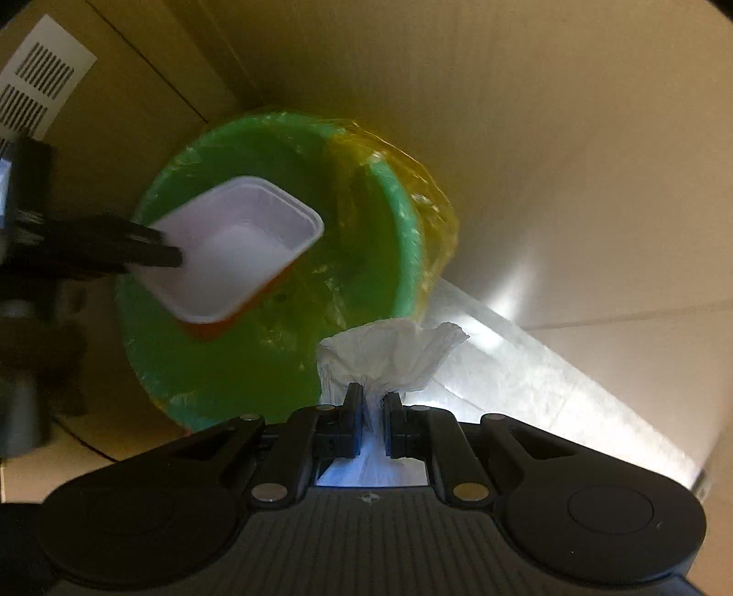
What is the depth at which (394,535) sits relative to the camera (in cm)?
4.7

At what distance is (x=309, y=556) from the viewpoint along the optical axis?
0.042 metres

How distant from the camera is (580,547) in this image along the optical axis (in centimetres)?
3.8

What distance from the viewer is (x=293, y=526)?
0.160 ft

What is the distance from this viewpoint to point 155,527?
4.1 centimetres

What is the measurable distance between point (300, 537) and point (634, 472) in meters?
0.071

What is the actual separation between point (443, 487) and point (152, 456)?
2.55 inches

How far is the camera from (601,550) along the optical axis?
3.6 centimetres

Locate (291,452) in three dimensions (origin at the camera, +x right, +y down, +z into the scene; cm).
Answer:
(-1.8, 3.2, 7.2)

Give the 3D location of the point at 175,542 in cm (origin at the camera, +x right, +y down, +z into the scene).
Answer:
(-3.2, 3.7, 3.9)

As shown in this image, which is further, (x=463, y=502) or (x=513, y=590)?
(x=463, y=502)

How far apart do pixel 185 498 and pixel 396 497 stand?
4.1 centimetres

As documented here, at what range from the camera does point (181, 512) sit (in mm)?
47

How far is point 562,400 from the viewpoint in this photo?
18.54 inches
